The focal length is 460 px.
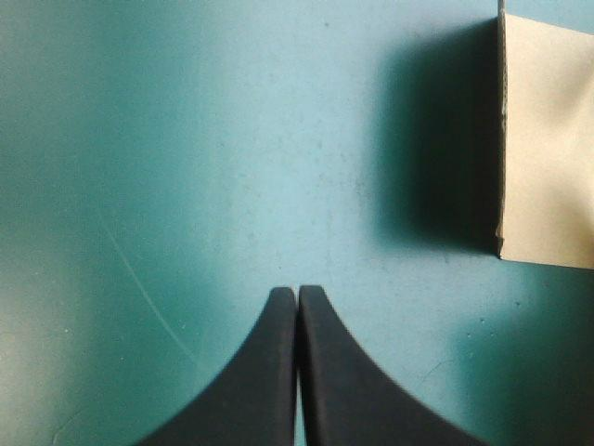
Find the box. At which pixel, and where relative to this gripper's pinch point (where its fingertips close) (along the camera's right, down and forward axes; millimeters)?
(548, 139), offset (185, -76, 219)

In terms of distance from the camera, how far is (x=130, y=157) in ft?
0.878

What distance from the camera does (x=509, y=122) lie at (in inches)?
12.87

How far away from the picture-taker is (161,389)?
0.825 ft

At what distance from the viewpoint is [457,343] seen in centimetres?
29.6

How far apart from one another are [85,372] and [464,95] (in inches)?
11.68

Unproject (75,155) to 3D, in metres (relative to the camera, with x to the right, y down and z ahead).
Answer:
(-0.123, -0.025, 0.261)

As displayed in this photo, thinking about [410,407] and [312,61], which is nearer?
[410,407]

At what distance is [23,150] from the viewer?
255 millimetres

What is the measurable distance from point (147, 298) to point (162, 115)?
0.107 m

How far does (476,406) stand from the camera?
292mm

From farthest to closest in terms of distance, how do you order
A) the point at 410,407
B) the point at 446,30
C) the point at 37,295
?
1. the point at 446,30
2. the point at 37,295
3. the point at 410,407

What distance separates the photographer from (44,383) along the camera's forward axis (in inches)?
9.42

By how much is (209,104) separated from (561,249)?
25.9 cm

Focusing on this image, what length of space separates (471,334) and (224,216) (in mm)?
176

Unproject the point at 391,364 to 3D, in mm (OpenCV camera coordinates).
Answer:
(60, 101, 284)

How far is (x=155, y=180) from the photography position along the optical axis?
0.881 ft

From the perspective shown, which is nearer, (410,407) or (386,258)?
(410,407)
